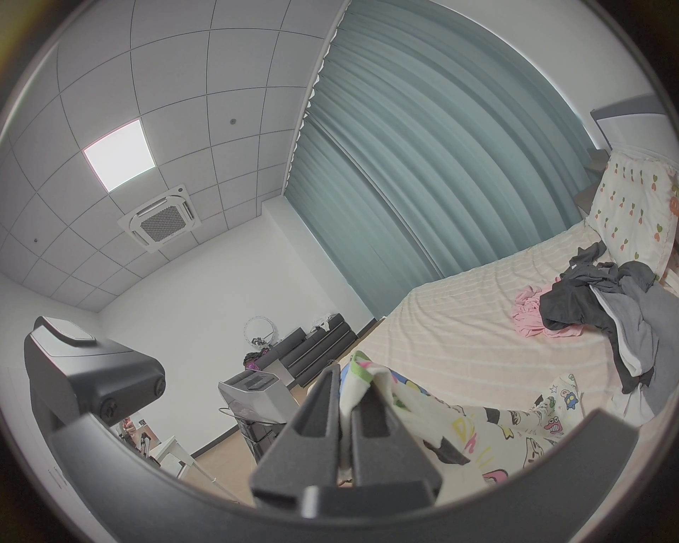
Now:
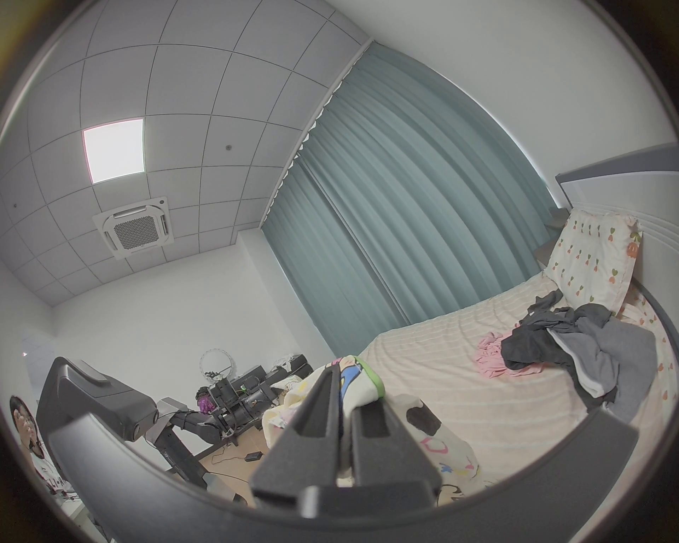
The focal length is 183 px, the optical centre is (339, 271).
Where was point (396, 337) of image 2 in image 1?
[430, 291]
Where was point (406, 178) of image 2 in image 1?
[427, 119]
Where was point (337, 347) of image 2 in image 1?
[372, 303]
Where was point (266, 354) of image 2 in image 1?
[304, 316]
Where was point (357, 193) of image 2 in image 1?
[376, 142]
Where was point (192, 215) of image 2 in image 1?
[213, 195]
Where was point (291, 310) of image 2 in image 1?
[325, 271]
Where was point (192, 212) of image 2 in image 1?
[212, 192]
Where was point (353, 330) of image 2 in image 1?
[387, 286]
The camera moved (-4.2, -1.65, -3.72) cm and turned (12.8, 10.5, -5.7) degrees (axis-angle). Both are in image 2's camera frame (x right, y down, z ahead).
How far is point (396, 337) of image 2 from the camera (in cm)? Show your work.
Same point in image 1: (430, 291)
Lens distortion: small
Without the rotation = (430, 291) rotated by (-12.8, -10.5, 5.7) degrees = (391, 339)
Shift in x = 391 - 396 = -5 px, too small to triangulate
Depth ~ 157.7 cm
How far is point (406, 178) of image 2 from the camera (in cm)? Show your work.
Same point in image 1: (427, 119)
Lens distortion: too large to triangulate
Depth ~ 144.8 cm
